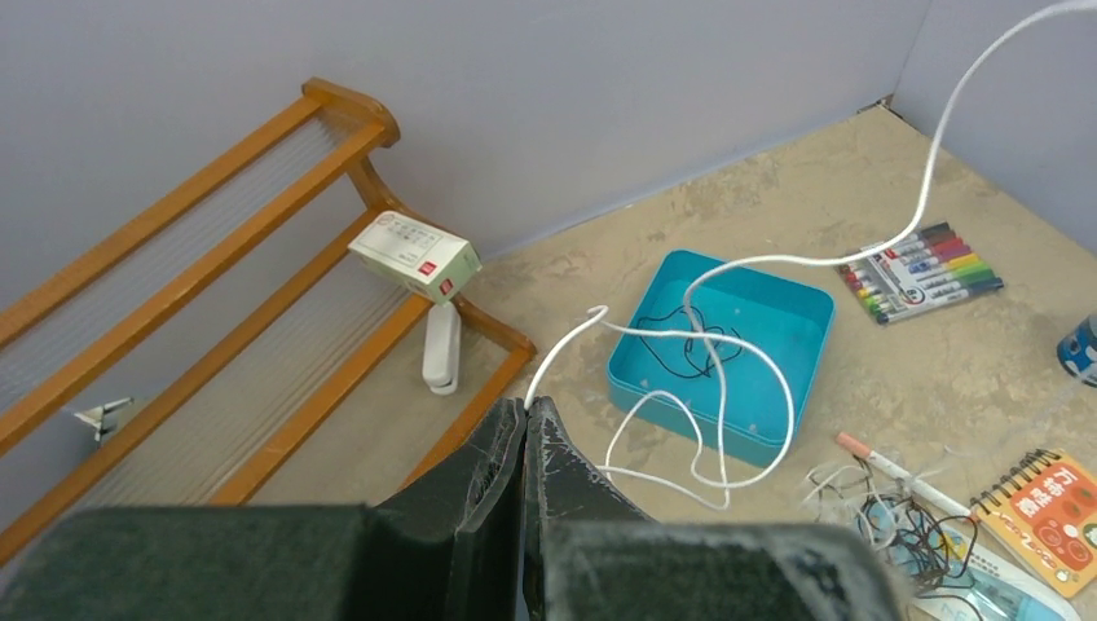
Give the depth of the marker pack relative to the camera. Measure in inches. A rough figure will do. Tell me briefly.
About 24 inches.
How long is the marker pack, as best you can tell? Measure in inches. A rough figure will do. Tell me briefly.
I'd put the marker pack at 6 inches.
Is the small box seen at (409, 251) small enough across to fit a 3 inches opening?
yes
